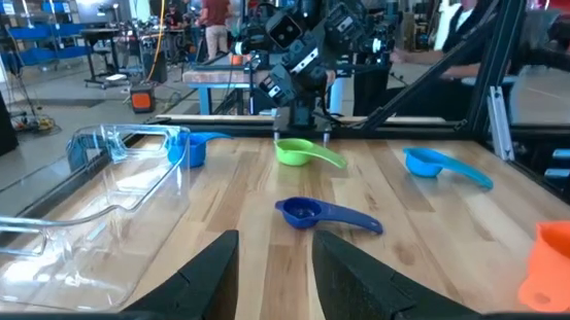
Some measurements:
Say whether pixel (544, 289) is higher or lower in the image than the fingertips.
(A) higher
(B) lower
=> B
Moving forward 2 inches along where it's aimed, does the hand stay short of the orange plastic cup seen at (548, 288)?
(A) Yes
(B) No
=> A
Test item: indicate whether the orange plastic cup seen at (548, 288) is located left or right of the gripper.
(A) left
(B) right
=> B
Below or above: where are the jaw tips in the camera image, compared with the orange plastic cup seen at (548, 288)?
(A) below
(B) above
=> B
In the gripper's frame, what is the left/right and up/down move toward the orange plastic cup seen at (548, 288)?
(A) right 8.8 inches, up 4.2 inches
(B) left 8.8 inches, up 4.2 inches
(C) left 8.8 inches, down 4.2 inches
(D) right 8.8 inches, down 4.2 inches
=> D
